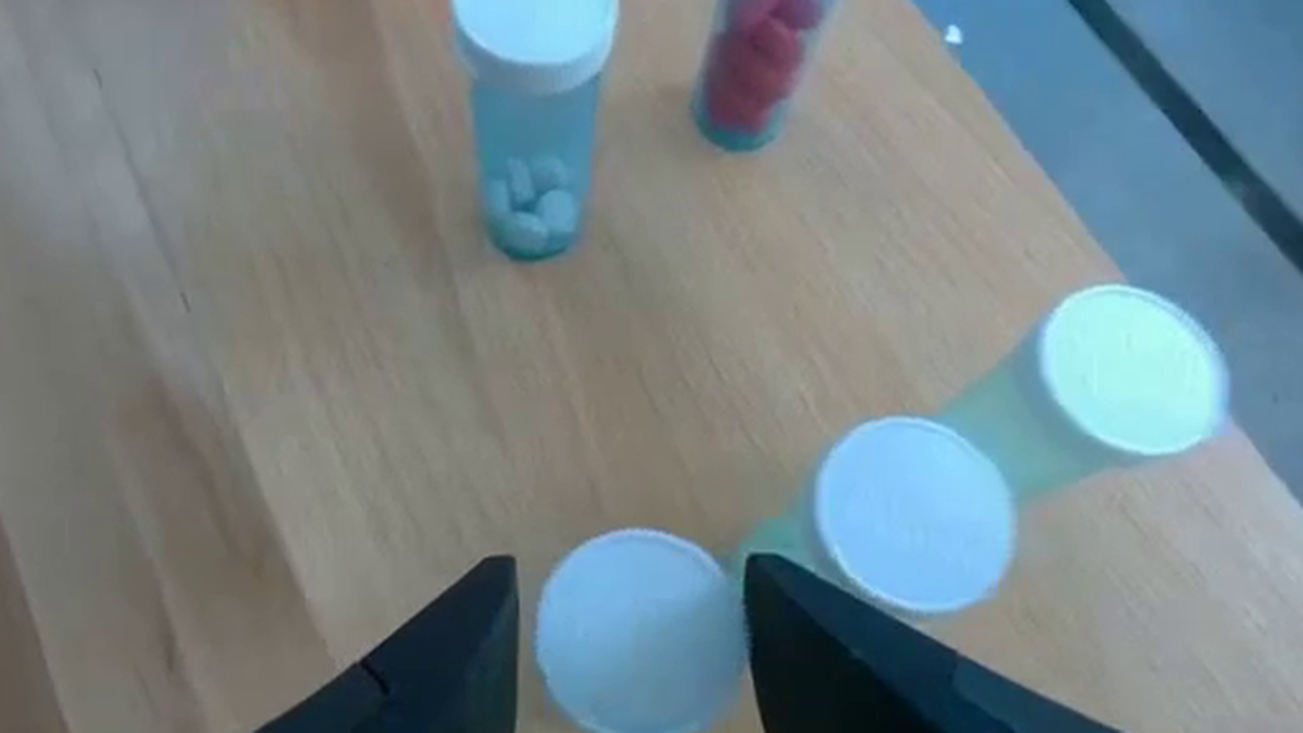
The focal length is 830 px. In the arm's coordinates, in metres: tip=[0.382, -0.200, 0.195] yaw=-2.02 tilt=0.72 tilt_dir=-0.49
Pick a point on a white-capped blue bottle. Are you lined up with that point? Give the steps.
White-capped blue bottle: at (632, 635)
Where the gripper would land if it went straight down: (646, 585)
Error right in the image ≈ -0.003 m
Error up in the image ≈ -0.007 m
Image right, in the arm's axes = (cos(yaw), sin(yaw)) = (cos(-2.02), sin(-2.02)) = (-0.434, -0.901)
Image up, in the arm's axes = (-sin(yaw), cos(yaw)) = (0.901, -0.434)
Move = error right × image right + error up × image up = -0.003 × (-0.434, -0.901) + (-0.007) × (0.901, -0.434) = (-0.005, 0.006) m
New position = tip + move = (0.382, -0.200) + (-0.005, 0.006) = (0.377, -0.194) m
Distance to move = √((-0.005)² + 0.006²) = 0.008 m
Lined up (within 0.02 m)? 0.008 < 0.02, so yes
